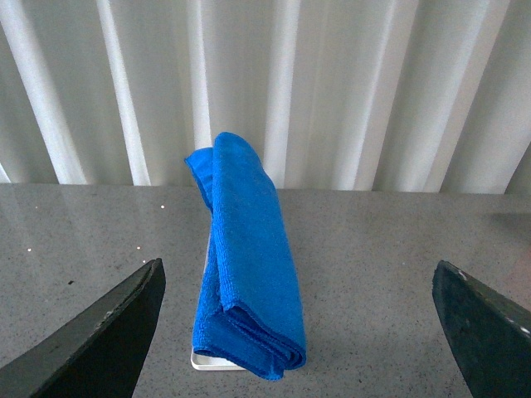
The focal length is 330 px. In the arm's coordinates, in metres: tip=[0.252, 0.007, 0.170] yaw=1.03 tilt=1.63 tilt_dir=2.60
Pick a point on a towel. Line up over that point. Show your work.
Towel: at (233, 310)
Where the gripper would land: below the picture
Offset right in the picture ≈ -0.028 m
Offset up in the picture ≈ 0.099 m
Picture right, in the arm's axes = (cos(yaw), sin(yaw)) = (cos(1.03), sin(1.03)) = (0.515, 0.857)
Picture up, in the arm's axes = (-sin(yaw), cos(yaw)) = (-0.857, 0.515)
Move = offset right * picture right + offset up * picture up = -0.028 * (0.515, 0.857) + 0.099 * (-0.857, 0.515) = (-0.099, 0.027) m
Goal = tip + move = (0.252, 0.007) + (-0.099, 0.027) = (0.153, 0.034) m
Length of the move = sqrt((-0.099)^2 + 0.027^2) = 0.103 m
Lined up before the move (within 0.02 m)? 0.103 >= 0.02, so no
